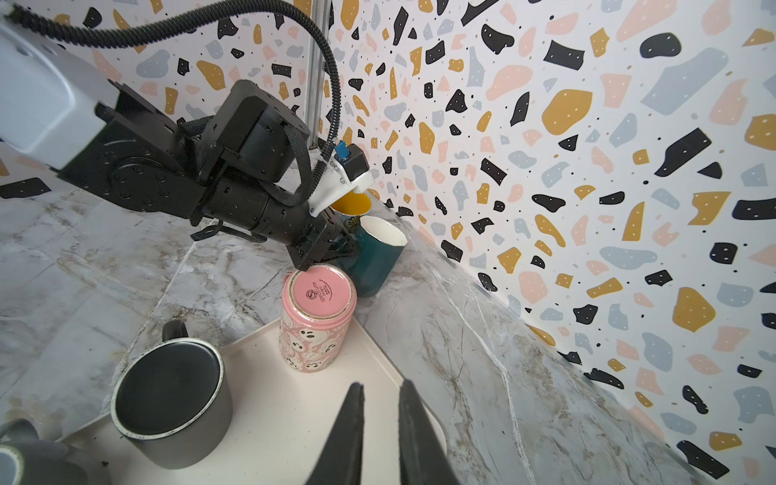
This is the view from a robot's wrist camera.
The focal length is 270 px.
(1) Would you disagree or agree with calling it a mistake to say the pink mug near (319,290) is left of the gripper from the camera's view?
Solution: Disagree.
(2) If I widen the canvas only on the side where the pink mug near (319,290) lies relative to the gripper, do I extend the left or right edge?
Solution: Left.
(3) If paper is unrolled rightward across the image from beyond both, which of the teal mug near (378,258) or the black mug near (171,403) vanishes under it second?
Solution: The teal mug.
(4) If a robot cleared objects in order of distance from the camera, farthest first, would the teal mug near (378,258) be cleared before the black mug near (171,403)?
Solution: Yes.
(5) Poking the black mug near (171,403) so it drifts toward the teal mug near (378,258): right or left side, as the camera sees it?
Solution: Left.
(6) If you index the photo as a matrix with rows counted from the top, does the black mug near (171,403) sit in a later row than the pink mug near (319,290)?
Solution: Yes.
